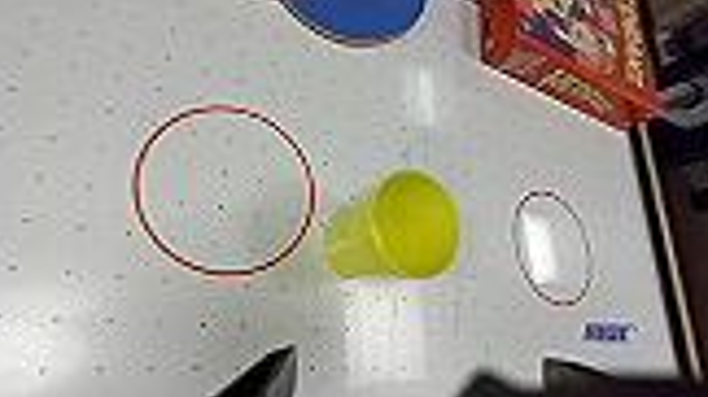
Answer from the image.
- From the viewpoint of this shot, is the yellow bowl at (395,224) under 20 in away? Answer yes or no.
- yes
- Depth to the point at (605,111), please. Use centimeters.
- 52.4 cm
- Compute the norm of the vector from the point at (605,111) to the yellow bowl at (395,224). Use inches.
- 15.4 in
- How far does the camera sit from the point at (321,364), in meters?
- 0.280 m
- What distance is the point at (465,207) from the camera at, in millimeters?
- 388 mm
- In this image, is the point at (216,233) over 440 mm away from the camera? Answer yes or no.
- no
